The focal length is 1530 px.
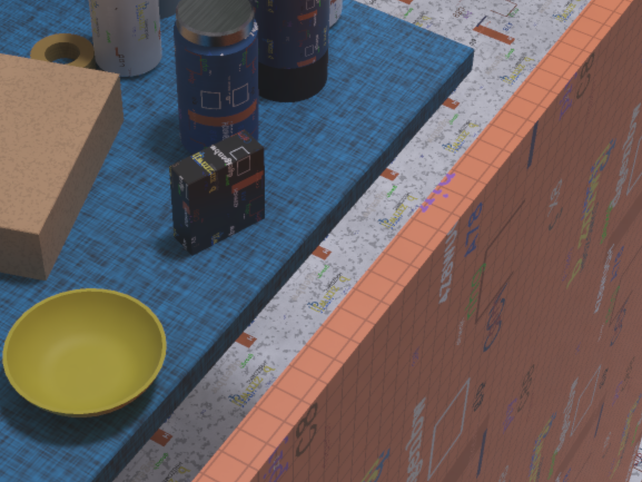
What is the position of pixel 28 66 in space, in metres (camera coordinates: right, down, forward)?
(-0.253, -0.151, 1.330)

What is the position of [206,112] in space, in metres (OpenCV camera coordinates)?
(-0.096, -0.107, 1.287)

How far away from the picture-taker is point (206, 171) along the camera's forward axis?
120.6 centimetres

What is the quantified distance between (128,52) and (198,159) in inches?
8.25

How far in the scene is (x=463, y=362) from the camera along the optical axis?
33.80 inches

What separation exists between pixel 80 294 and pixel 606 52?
0.499 meters

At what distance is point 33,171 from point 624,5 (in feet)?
1.843

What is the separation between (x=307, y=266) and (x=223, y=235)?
917 mm

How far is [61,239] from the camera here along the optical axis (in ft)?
4.110

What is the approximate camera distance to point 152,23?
1375mm

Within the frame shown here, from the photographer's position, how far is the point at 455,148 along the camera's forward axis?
7.721 ft

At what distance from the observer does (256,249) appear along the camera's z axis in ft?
4.142

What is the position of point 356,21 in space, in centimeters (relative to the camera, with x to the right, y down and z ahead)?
(3.4, -21.1, 147.2)

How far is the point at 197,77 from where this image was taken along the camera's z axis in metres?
1.261

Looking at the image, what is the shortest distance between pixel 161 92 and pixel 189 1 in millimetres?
155

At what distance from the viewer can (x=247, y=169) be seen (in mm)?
1231

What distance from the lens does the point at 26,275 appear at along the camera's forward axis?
123.4cm

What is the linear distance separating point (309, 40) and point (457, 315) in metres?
0.584
